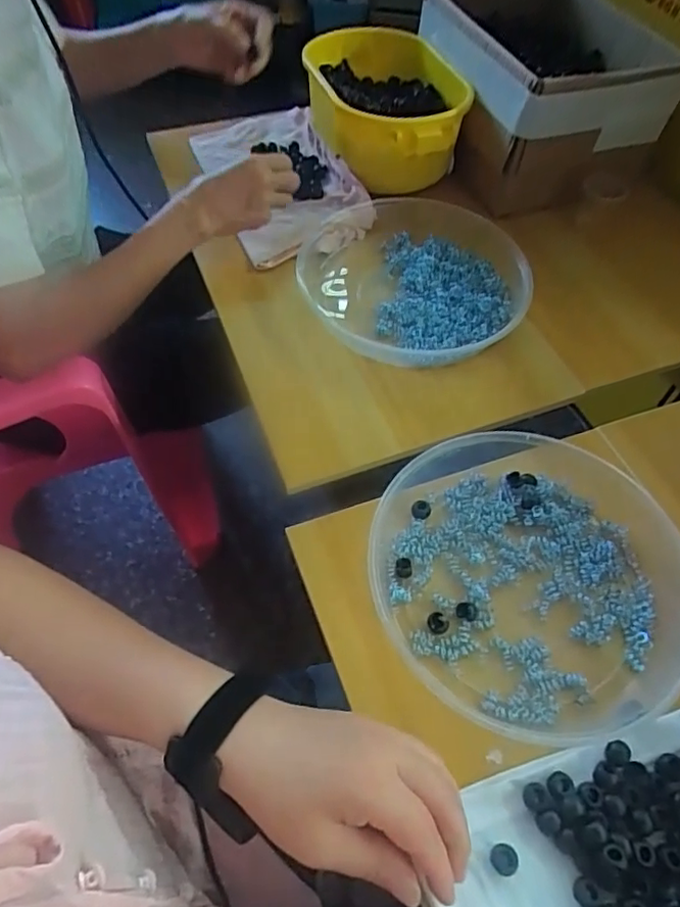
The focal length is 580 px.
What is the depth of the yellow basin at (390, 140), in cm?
72.5
